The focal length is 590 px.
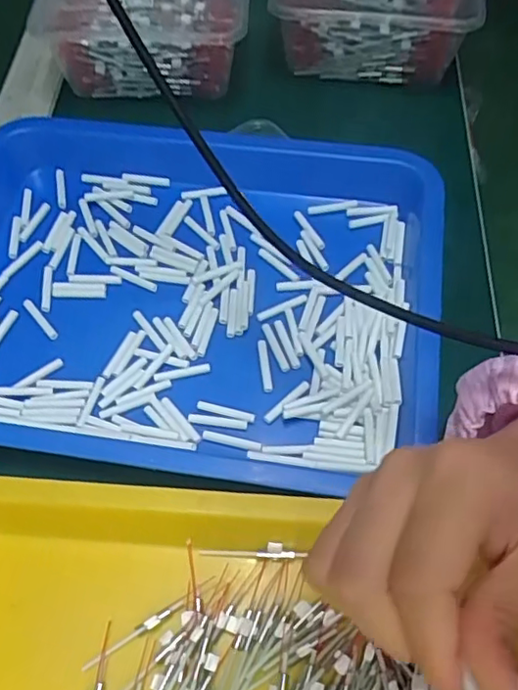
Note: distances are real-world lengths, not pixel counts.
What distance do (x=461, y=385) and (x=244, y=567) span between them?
14.8cm

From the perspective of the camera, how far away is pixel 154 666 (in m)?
0.277

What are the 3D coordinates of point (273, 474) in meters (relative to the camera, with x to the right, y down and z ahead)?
(0.008, 0.071, 0.315)

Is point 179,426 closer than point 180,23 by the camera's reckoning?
Yes

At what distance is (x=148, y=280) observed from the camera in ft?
1.372

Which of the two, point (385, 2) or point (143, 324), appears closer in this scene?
point (143, 324)

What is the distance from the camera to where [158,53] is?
1.652 ft

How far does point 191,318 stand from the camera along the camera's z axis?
1.312 ft

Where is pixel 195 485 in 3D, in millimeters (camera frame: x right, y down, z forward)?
(-34, 77, 312)

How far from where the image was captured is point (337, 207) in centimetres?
45.9

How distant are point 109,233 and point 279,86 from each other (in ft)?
0.738

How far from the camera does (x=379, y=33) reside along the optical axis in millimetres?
522

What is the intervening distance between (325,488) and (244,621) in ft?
0.266

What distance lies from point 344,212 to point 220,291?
116 millimetres

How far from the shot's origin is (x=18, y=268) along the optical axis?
1.393 feet

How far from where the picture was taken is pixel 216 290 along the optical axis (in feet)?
1.351

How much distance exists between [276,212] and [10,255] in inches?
7.76

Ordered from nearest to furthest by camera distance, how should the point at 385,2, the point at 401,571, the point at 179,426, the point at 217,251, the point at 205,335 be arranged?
the point at 401,571, the point at 179,426, the point at 205,335, the point at 217,251, the point at 385,2

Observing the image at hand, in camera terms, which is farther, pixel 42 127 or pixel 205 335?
pixel 42 127

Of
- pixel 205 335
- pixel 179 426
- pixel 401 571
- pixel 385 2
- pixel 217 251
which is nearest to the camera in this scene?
pixel 401 571

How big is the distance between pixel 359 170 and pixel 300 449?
217 mm

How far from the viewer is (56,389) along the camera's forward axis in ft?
1.213

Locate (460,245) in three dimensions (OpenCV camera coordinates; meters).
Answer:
(0.182, -0.086, 0.563)
